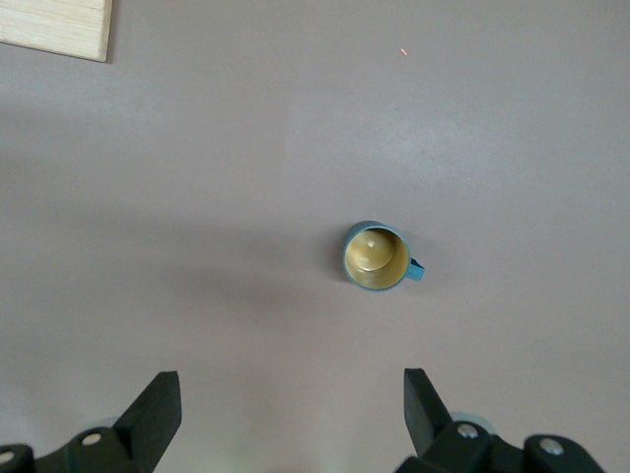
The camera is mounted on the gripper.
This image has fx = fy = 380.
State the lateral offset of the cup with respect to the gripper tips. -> 10.1 cm to the right, roughly.
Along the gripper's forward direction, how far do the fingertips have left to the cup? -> Estimated 38.6 cm.
